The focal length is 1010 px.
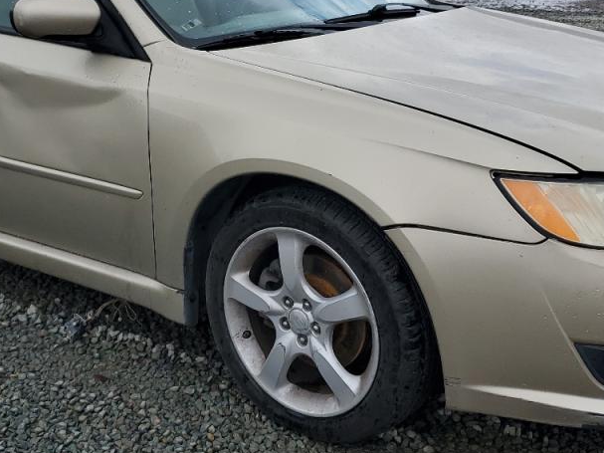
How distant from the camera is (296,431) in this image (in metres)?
2.83

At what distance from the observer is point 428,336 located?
2539 millimetres

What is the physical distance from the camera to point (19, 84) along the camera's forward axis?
3095mm

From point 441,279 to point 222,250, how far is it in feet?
2.18

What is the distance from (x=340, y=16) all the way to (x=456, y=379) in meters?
1.39

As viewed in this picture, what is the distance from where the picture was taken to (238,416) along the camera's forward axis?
116 inches

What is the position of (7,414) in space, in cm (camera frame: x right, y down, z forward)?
(-86, 55, 293)

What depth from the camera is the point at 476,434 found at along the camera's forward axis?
9.48 feet

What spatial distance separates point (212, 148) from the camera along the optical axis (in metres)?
2.72

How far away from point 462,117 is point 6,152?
4.94 feet

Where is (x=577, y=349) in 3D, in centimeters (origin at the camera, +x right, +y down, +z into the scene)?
(63, 28, 240)

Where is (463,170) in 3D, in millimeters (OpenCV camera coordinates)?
(377, -133, 2407)

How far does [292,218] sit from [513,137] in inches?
23.3

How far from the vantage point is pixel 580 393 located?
244 cm

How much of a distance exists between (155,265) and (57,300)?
863 millimetres

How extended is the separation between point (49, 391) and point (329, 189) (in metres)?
1.15

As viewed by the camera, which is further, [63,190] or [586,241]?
[63,190]

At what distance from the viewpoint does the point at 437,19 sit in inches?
139

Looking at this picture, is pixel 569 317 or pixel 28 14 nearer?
pixel 569 317

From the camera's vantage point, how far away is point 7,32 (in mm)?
3177

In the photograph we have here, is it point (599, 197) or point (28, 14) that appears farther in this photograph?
point (28, 14)
